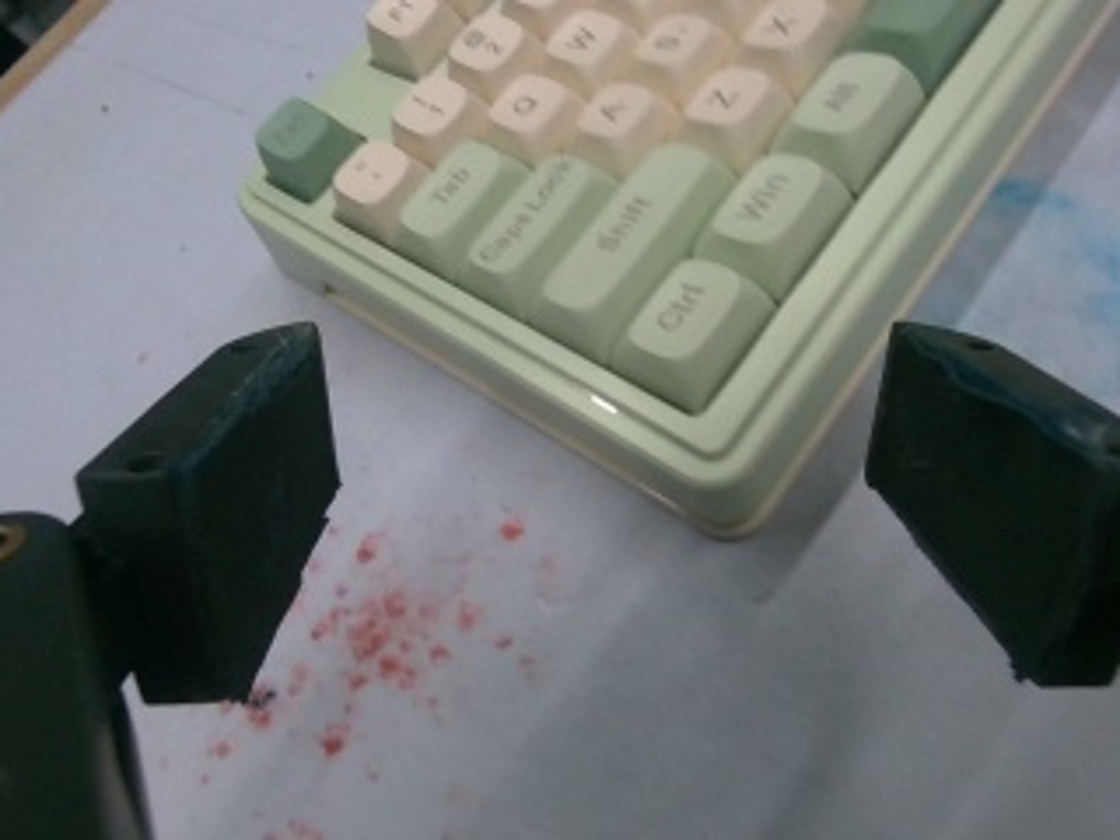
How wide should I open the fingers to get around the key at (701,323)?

0.6 inches

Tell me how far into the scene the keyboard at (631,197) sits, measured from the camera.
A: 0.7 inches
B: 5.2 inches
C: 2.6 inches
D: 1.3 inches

B: 5.2 inches

